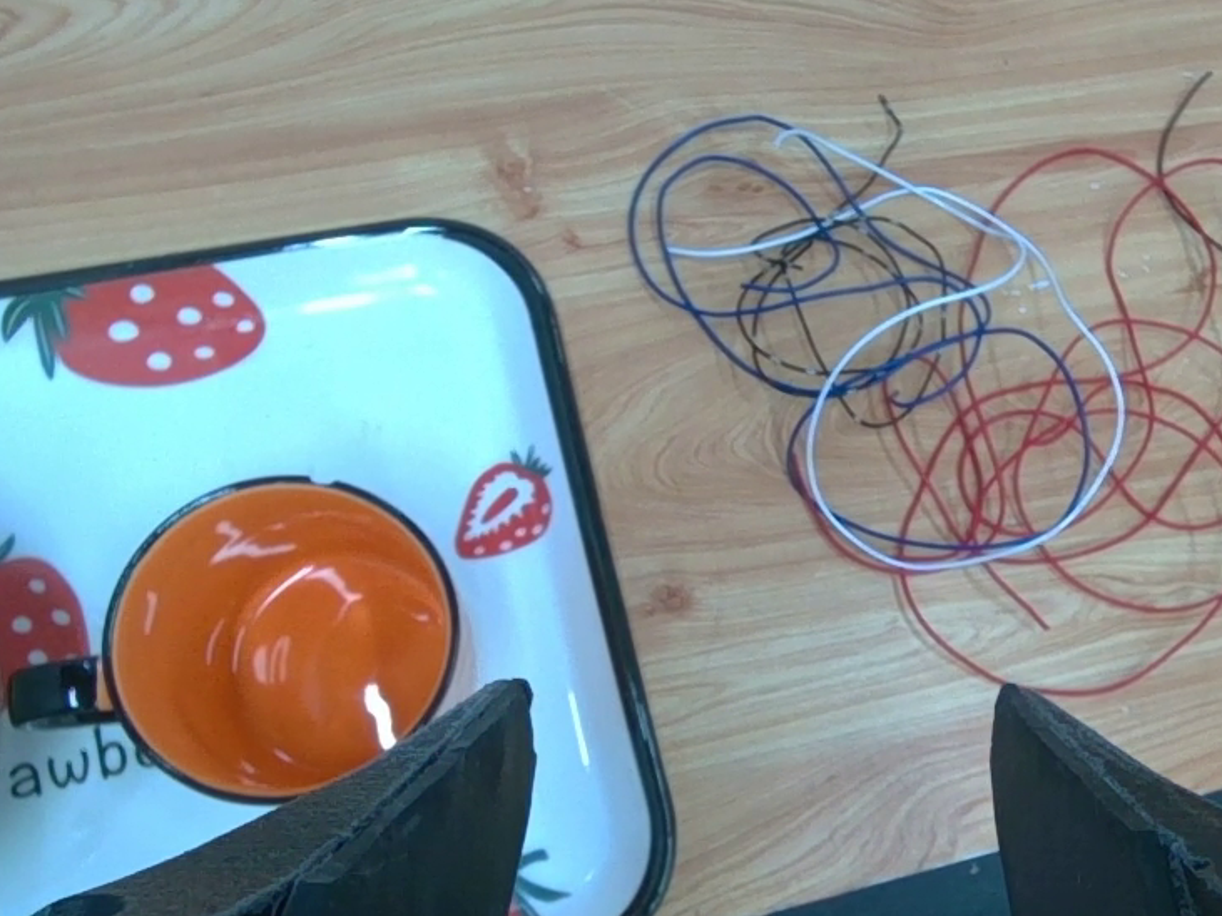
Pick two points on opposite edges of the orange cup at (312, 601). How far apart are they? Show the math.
Actual size ≈ 8.8 cm
Opposite edges: (158, 761), (399, 513)
Size in the image = √((399 − 158)² + (761 − 513)²) = 346 px
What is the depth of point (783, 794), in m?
0.389
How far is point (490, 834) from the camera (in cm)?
12.4
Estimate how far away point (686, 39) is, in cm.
43.3
